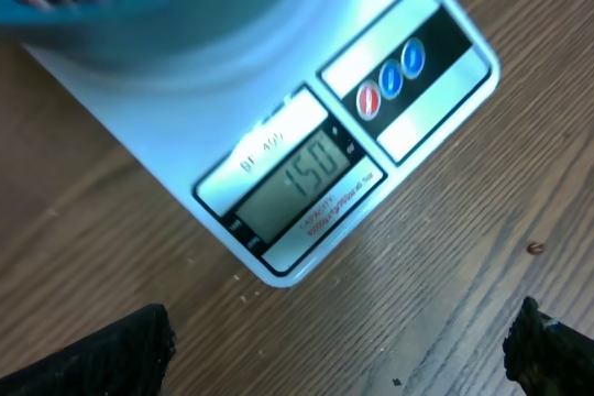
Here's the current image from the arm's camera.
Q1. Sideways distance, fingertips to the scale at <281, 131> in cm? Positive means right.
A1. -2.8

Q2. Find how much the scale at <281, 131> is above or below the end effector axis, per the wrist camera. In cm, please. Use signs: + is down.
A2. -3.0

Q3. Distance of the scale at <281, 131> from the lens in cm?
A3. 15.5

